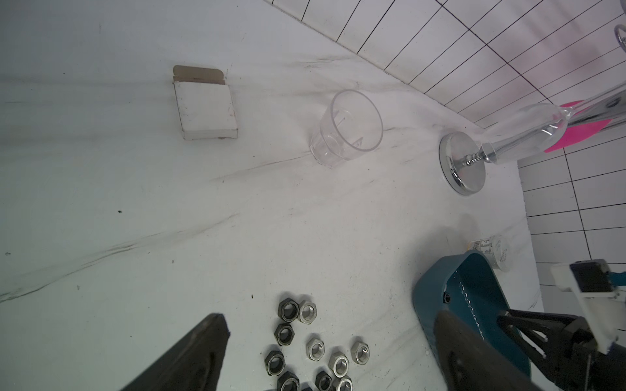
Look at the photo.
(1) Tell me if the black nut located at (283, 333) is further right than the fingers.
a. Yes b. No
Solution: b.
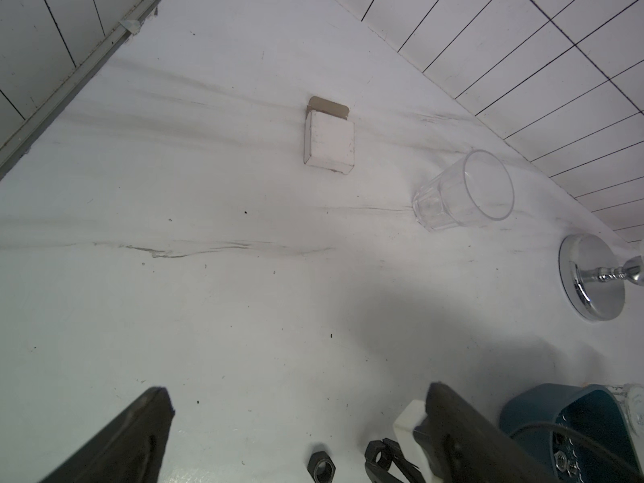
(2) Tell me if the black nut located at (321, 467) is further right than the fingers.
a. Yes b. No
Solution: a.
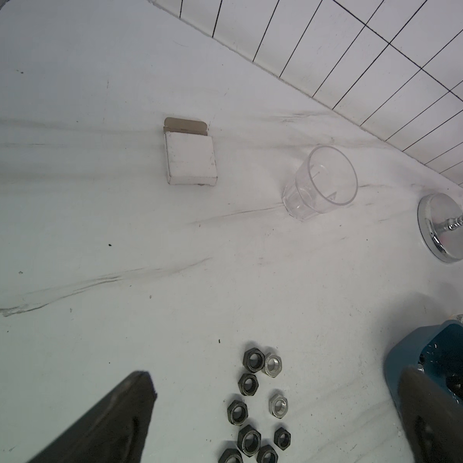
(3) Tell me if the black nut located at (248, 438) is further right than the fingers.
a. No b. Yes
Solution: a.
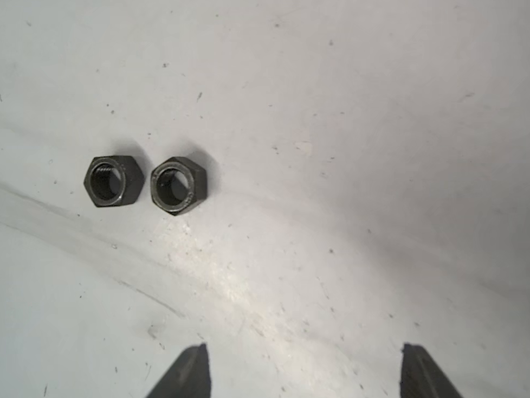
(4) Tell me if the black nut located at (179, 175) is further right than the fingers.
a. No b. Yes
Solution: a.
